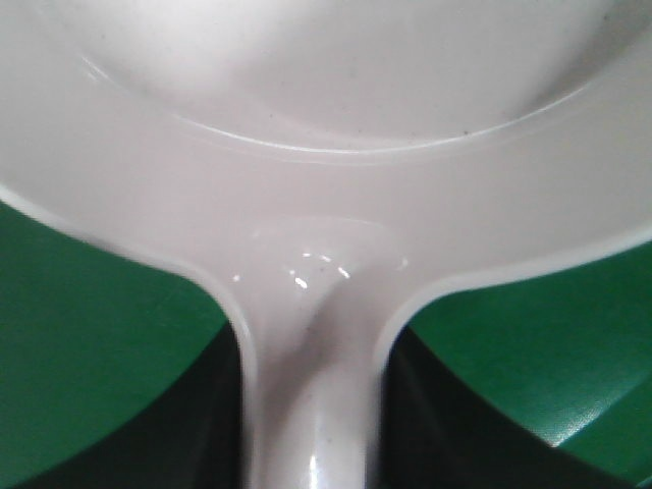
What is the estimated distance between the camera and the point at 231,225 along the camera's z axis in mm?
118

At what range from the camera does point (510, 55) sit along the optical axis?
0.380 feet

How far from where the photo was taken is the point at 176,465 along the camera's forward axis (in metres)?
0.06

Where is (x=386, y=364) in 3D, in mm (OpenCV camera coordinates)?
(16, 30, 106)

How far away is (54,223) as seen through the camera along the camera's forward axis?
108mm

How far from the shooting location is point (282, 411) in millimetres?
77

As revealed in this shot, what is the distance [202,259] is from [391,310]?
1.66 inches

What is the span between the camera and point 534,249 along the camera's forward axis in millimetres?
112

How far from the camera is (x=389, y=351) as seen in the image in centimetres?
9.7

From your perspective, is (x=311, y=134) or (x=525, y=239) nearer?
(x=525, y=239)

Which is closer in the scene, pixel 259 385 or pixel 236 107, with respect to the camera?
pixel 259 385

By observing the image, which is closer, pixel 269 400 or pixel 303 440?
pixel 269 400

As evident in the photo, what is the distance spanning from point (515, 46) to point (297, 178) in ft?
0.22

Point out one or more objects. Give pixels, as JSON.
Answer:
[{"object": "handle", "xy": [310, 406]}]

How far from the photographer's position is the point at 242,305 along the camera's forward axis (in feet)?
0.33

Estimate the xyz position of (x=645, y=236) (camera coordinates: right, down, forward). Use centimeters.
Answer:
(8.4, 0.4, 12.8)
